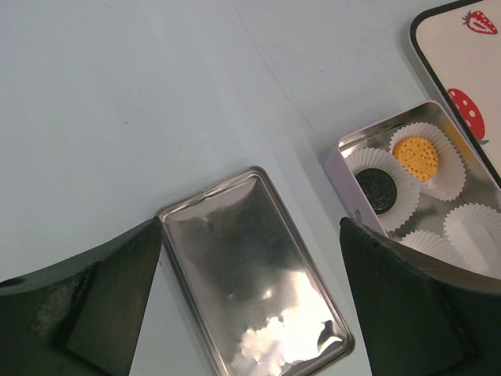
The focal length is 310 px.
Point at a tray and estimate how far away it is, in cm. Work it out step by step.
Location: (268, 317)
Endpoints: (193, 312), (310, 257)
Apparent span = √((310 - 193)² + (312 - 257)²) = 129 px
Real span ≈ 11.9 cm
Depth = focal length · real span / apparent span = 310 · 11.9 / 129 = 28.6 cm
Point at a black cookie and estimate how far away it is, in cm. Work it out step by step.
Location: (378, 186)
Endpoints: (368, 168), (390, 208)
Apparent span = √((390 - 368)² + (208 - 168)²) = 46 px
Real span ≈ 4.3 cm
Depth = focal length · real span / apparent span = 310 · 4.3 / 46 = 29.0 cm
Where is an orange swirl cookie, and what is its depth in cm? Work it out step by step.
Location: (416, 154)
Endpoints: (402, 140), (435, 173)
Apparent span = √((435 - 402)² + (173 - 140)²) = 47 px
Real span ≈ 4.8 cm
Depth = focal length · real span / apparent span = 310 · 4.8 / 47 = 31.7 cm
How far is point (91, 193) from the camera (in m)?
0.304
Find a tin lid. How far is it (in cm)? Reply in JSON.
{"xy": [456, 35], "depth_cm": 36.9}
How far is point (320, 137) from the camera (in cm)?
32.9
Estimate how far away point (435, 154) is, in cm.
30.8
